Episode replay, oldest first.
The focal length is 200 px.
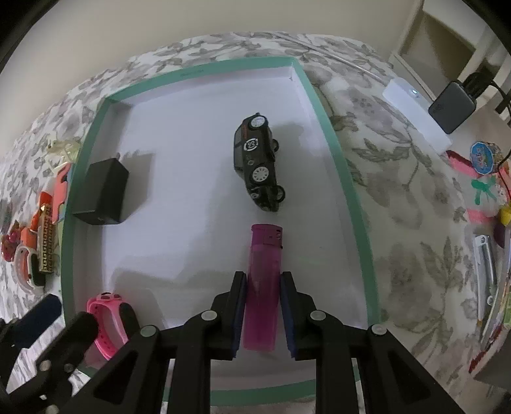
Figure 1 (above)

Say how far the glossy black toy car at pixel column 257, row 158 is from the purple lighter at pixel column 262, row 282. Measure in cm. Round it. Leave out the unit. 8
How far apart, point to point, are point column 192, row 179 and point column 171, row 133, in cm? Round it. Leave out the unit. 6
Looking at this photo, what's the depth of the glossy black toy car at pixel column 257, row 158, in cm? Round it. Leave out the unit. 12
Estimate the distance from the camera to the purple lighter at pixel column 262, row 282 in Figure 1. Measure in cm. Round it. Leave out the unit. 11
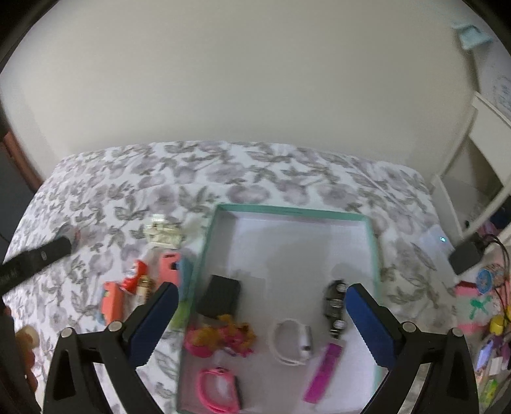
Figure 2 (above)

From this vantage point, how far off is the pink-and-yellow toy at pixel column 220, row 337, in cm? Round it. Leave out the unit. 18
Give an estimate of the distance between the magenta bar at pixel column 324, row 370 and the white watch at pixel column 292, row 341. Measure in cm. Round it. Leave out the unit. 6
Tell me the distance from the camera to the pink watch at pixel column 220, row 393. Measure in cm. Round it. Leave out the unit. 16
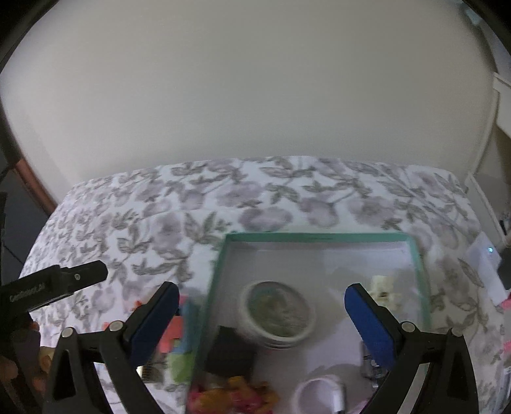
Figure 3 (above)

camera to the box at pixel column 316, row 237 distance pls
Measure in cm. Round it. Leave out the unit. 22
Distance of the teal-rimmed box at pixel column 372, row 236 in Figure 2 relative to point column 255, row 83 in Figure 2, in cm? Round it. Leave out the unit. 35
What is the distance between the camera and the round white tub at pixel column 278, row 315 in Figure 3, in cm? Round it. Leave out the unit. 16
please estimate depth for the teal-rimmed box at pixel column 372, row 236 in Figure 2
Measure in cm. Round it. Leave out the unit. 25
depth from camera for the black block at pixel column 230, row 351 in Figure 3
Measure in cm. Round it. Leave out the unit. 14
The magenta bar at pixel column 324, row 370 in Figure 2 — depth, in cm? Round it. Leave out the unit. 16
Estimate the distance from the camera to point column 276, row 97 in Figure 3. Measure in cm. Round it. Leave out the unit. 32
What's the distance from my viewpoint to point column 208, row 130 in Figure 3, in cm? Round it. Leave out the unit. 40
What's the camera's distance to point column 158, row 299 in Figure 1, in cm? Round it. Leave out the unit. 12
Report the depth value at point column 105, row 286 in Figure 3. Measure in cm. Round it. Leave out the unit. 25
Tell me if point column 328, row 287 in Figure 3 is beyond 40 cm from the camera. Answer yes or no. no
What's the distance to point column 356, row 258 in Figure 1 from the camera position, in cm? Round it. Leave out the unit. 12
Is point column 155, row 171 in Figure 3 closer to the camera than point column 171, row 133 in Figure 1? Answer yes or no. no
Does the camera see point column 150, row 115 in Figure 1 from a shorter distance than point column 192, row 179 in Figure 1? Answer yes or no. no
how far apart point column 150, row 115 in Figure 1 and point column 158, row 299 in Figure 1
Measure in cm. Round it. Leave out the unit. 19
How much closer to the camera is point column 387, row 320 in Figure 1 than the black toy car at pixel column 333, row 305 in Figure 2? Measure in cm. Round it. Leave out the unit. 8
